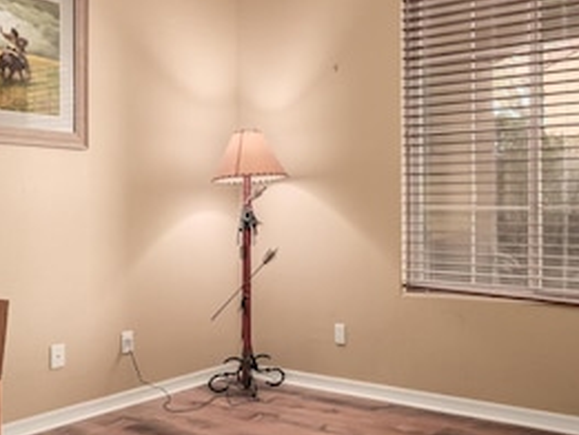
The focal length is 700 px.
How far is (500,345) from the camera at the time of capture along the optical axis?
3.35 m

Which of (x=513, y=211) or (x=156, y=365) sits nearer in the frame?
(x=513, y=211)

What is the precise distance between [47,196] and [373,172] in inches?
64.2

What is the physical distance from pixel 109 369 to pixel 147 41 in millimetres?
1777

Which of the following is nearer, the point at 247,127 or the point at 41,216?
the point at 41,216

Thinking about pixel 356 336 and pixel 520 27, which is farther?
pixel 356 336

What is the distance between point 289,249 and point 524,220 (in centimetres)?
148

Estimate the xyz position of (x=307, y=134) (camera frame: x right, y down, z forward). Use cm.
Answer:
(12, -49, 412)

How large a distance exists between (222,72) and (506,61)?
5.97 ft

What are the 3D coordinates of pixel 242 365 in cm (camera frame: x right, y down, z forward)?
(-24, 84, 409)

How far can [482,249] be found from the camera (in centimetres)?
347

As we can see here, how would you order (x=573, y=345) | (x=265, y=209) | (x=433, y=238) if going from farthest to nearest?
(x=265, y=209) > (x=433, y=238) > (x=573, y=345)

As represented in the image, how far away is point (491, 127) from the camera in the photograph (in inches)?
134

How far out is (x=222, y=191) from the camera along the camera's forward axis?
442 centimetres

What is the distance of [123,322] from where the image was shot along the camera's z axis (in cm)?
392

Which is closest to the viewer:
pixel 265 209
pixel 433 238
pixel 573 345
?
pixel 573 345

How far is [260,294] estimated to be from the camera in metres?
4.39

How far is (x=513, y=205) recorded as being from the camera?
334 cm

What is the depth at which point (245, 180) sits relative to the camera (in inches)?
162

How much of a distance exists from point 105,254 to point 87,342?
1.49ft

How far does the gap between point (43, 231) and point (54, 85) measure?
713mm

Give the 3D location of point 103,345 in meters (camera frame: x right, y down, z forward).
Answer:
(-0.93, 0.66, 3.84)

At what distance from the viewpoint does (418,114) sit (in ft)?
12.1
